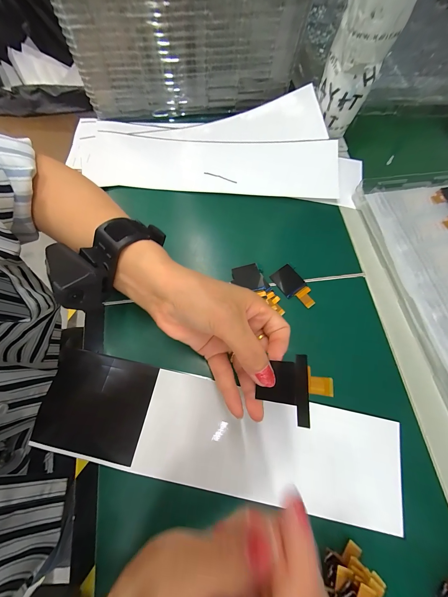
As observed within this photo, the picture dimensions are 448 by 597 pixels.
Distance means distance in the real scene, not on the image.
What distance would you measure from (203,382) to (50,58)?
3.891 feet

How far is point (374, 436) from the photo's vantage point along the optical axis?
0.700ft

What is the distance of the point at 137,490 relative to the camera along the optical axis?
0.191 m

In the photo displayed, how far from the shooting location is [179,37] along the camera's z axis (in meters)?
0.265

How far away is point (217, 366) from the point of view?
187mm

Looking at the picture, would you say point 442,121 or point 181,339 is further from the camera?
point 442,121

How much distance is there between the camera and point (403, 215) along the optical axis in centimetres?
27.1

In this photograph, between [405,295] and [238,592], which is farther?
[405,295]

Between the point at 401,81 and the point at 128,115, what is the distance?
1.287 feet

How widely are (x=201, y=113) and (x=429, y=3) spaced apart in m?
0.487

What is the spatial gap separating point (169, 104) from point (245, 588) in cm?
44.6

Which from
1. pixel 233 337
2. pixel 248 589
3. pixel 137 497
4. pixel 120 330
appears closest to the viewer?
pixel 248 589

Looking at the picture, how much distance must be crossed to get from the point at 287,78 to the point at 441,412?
0.419 meters

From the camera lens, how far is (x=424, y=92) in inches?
13.69

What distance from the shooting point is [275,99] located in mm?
320

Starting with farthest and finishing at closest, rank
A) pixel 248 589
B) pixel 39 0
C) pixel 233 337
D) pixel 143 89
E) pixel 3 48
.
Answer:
pixel 39 0
pixel 3 48
pixel 143 89
pixel 233 337
pixel 248 589

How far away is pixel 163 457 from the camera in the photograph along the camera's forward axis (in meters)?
0.202

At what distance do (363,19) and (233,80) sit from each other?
15.0 cm

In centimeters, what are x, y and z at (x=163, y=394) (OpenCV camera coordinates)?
(-5.7, 9.0, 22.2)

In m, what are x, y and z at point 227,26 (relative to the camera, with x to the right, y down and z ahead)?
(0.003, -0.299, 0.261)

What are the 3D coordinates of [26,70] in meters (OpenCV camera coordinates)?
(-0.642, -0.741, 0.769)

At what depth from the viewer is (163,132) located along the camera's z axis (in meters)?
0.325
